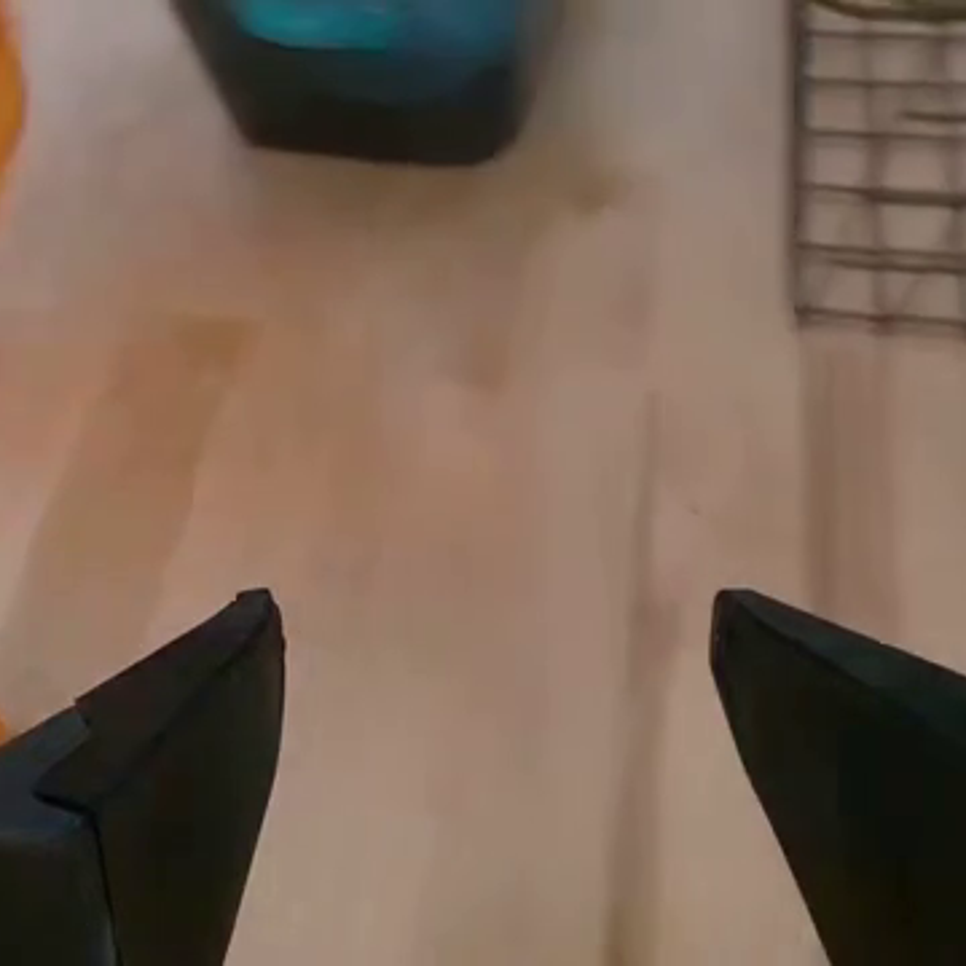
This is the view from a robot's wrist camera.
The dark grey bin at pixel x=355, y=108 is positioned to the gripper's left.
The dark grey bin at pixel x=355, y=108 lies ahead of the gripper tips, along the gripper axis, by 25 centimetres.
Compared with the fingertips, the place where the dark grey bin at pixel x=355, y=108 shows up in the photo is higher.
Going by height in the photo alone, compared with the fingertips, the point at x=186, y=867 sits lower.
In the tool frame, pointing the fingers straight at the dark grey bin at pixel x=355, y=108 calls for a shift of 3 centimetres left and 8 centimetres up.
